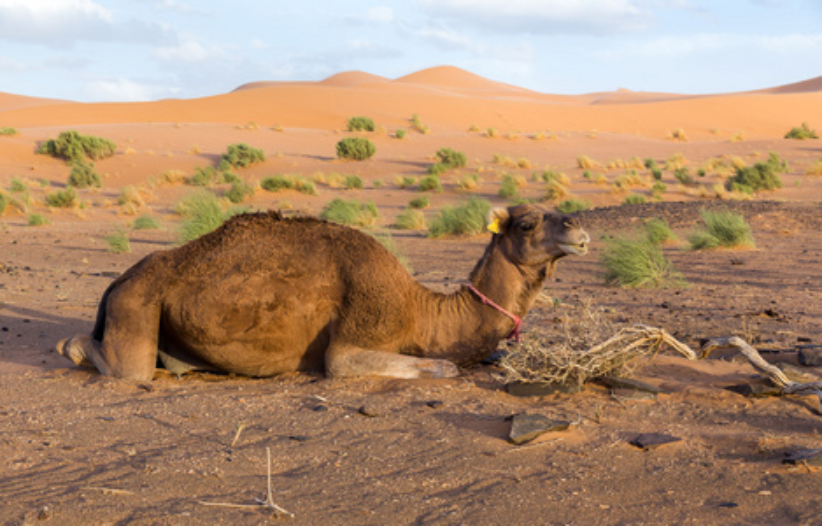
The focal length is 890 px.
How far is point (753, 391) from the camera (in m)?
6.11
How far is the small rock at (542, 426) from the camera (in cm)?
530.5
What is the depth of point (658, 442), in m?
5.13
